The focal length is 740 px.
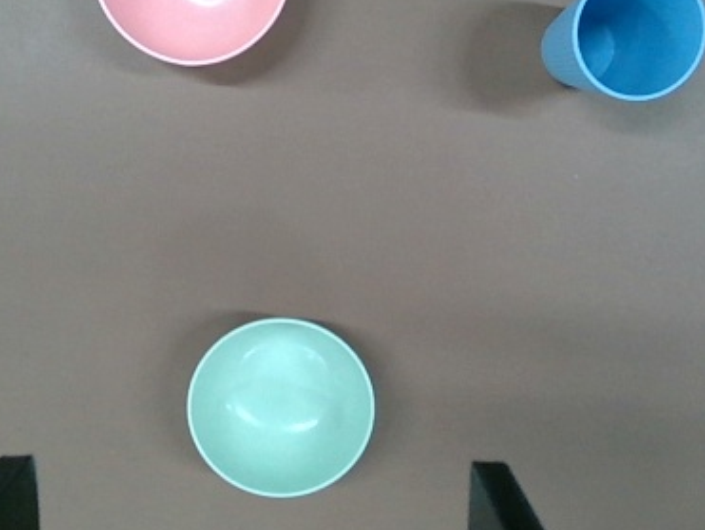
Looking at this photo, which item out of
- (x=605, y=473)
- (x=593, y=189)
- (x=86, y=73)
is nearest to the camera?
(x=86, y=73)

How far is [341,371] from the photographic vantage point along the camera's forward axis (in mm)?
582

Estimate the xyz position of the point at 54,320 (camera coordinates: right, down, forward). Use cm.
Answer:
(-23.5, 4.3, 57.0)

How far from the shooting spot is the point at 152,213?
559mm

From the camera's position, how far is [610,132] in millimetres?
568

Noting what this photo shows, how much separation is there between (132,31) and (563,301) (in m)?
0.383

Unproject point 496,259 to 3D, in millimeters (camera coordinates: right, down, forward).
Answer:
(111, -5, 581)

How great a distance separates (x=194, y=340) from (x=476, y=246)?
23.2cm

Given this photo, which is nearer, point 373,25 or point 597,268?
point 373,25

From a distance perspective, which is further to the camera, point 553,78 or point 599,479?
point 599,479

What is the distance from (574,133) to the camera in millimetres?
566

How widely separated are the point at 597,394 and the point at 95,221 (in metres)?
0.418

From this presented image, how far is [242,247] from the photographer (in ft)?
1.865

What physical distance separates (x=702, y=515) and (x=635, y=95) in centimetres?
35.9

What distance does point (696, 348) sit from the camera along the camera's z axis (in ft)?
1.979

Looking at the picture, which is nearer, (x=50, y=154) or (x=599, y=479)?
(x=50, y=154)

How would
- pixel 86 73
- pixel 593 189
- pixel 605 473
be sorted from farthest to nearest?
1. pixel 605 473
2. pixel 593 189
3. pixel 86 73

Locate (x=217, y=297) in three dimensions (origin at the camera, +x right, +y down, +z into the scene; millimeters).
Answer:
(-106, 25, 575)

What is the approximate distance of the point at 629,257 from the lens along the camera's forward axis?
0.586 m

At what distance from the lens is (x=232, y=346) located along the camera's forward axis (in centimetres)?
57.0

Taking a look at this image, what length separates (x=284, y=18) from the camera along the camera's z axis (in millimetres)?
537

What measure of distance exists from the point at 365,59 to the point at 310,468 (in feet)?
1.027

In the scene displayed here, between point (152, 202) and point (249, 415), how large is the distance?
0.603 ft
